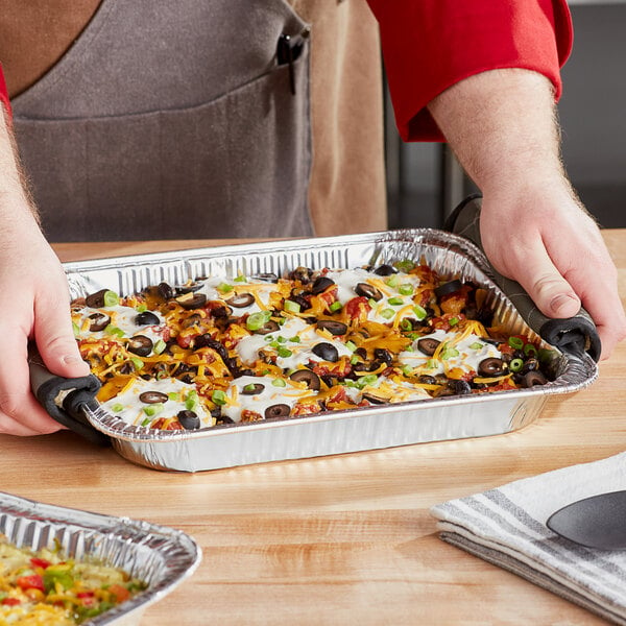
How far into the scene is the spot at (319, 461), counting from the camera? Report lengths in millimeters. Leave out the unit.
927
depth of the spot at (128, 275)
Report lengths in millimeters. Leave out the unit.
1126
What's the z-distance of the spot at (53, 407) from the camera? Report lengths in millimeters. Leave out the unit.
911
